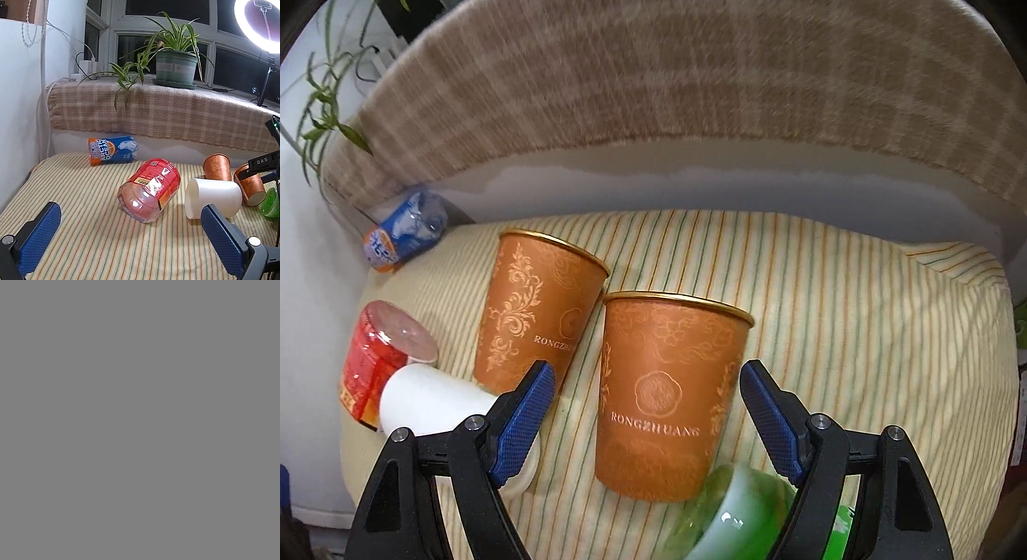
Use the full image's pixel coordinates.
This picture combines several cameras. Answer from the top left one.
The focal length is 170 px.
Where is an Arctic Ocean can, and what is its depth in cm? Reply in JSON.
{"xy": [112, 150], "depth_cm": 41.2}
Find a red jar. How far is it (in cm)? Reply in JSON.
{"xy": [150, 191], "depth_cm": 24.1}
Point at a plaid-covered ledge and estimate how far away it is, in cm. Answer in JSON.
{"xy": [156, 114], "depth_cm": 42.0}
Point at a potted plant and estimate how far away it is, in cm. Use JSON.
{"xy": [175, 62], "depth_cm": 43.3}
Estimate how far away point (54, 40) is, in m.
0.397
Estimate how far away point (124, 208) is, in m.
0.287
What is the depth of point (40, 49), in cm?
35.7
